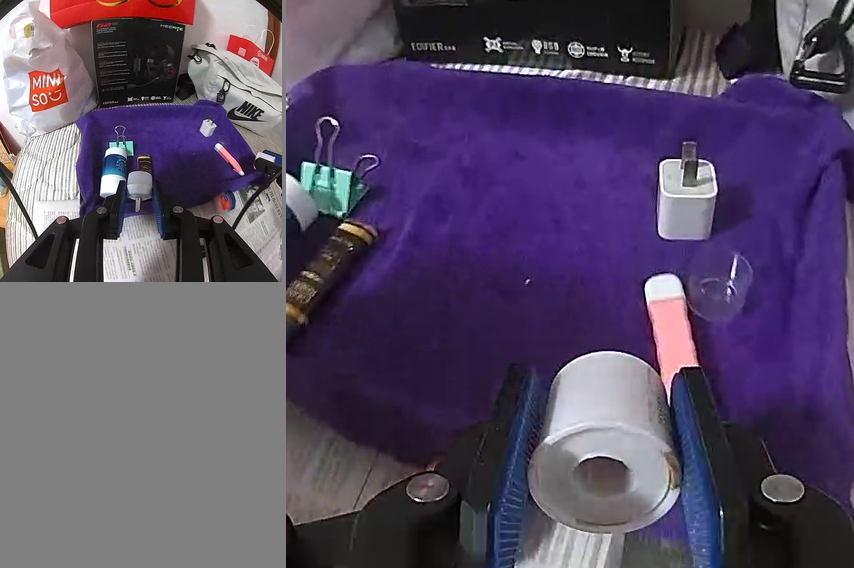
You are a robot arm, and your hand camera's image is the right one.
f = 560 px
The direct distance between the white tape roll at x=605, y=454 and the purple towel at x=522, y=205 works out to 7.9 inches.
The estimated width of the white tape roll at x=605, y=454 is 1.0 inches.
